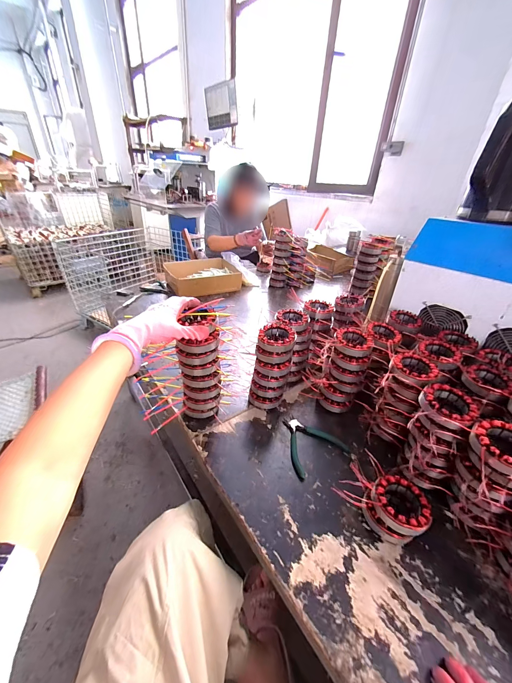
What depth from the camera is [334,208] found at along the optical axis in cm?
228.7

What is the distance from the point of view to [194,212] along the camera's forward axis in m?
2.490

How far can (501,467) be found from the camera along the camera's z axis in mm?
381

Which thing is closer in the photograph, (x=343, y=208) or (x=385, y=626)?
(x=385, y=626)

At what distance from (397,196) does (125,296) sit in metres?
1.999

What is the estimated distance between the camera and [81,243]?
2070mm

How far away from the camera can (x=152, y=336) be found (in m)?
0.417

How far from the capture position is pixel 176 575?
0.406m

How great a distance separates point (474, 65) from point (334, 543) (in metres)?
2.264

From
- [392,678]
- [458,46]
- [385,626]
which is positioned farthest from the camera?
[458,46]

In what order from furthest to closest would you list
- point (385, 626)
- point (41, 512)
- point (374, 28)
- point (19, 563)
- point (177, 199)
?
point (177, 199) > point (374, 28) > point (385, 626) > point (41, 512) > point (19, 563)

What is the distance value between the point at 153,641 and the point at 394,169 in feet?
8.225

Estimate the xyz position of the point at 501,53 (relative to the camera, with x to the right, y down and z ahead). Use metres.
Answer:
(1.208, -1.414, 1.328)

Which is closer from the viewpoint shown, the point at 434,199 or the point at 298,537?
the point at 298,537

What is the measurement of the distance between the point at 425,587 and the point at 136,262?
260.9 cm

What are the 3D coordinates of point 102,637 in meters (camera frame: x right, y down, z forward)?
(-0.206, 0.397, 0.362)

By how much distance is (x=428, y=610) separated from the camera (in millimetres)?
376

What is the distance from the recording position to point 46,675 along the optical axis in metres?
0.662

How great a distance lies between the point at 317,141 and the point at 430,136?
2.272ft

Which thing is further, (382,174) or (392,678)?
(382,174)

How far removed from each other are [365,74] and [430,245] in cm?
179.1

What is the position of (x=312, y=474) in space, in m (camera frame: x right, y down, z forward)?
(0.111, 0.264, 0.535)

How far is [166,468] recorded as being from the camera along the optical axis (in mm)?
1131
